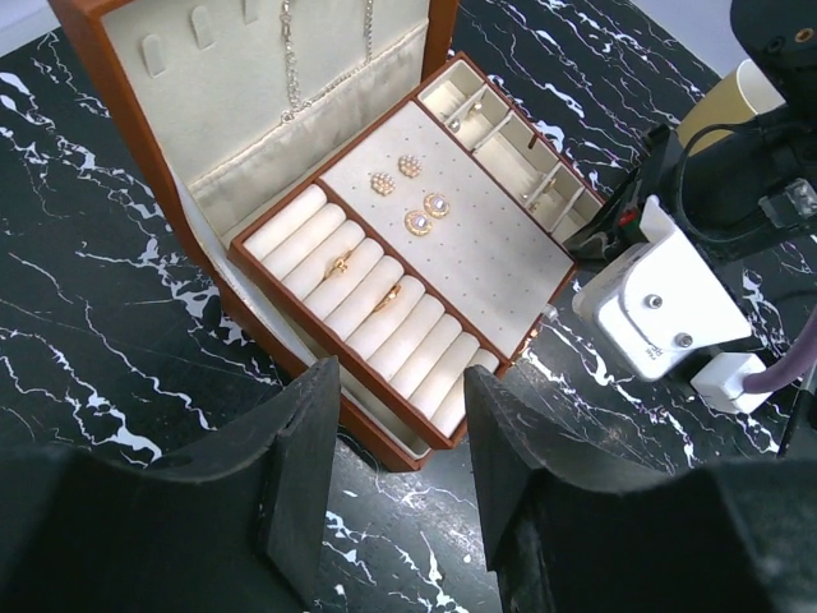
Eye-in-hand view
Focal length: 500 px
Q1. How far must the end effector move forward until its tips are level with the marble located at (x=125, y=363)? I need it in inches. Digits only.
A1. 4.1

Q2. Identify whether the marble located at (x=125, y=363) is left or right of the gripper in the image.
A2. left

